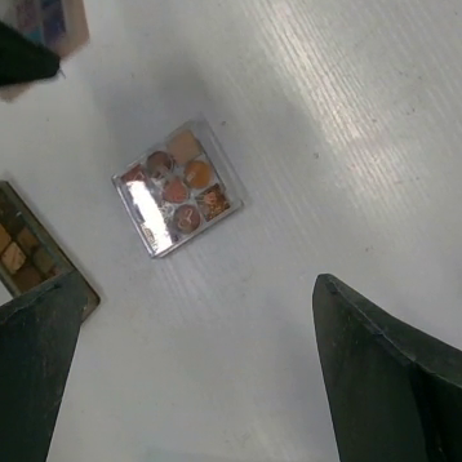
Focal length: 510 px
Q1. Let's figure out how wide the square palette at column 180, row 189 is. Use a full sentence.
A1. The real-world width of the square palette at column 180, row 189 is close to 7.7 centimeters.

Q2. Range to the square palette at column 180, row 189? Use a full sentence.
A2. The camera sees the square palette at column 180, row 189 at a depth of 33.1 centimeters.

